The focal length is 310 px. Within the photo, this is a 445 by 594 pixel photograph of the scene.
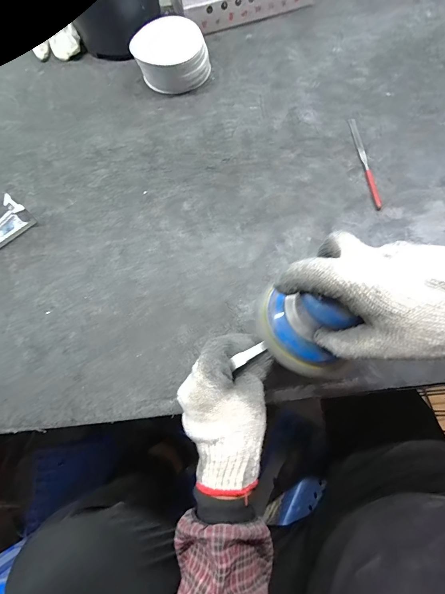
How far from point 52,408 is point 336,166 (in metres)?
0.51

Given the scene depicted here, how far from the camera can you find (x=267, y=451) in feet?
3.26

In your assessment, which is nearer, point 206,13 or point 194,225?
point 194,225

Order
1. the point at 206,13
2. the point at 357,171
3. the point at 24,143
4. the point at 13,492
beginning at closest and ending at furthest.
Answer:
the point at 357,171, the point at 24,143, the point at 206,13, the point at 13,492

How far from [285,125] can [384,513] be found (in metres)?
0.55

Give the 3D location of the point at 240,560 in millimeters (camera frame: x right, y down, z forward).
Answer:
(15, 224, 261)

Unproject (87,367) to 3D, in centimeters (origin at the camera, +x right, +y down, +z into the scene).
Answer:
(-16.5, 8.7, 37.3)

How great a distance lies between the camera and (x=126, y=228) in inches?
17.56

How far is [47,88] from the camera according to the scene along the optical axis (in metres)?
0.57

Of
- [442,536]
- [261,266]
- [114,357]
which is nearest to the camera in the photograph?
[442,536]

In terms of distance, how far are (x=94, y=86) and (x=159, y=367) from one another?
1.747 feet

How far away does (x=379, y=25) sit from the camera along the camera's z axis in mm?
584

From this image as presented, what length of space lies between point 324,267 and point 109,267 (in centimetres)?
29.8

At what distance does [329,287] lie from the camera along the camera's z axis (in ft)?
0.79

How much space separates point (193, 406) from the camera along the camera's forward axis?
27.7 cm

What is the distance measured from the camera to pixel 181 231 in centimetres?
44.2

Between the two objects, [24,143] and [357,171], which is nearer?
[357,171]

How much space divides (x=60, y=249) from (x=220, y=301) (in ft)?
0.80

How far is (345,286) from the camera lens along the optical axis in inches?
9.28

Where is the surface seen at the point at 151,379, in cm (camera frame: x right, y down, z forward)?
(-8.4, 9.9, 36.6)

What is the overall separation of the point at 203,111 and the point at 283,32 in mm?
250

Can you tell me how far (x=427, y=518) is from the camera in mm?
284
